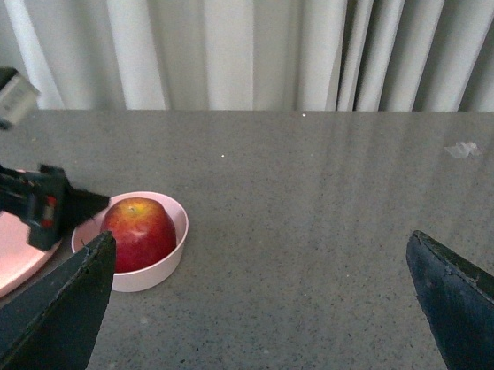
Would a move to the left bring the gripper in line with the bowl at (148,277)? True or false? true
The apple at (136,232) sits on which side of the fingers, left or right? left
how much up/down does the arm need to go, in the gripper's own frame, to face the bowl at (148,277) straight on 0.202 m down
Would a 0.3 m advance of the TCP along its approach vector fall short of the bowl at (148,277)? True or false? false
How much does the wrist need to advance for the fingertips to be even with the apple at (136,232)? 0.181 m
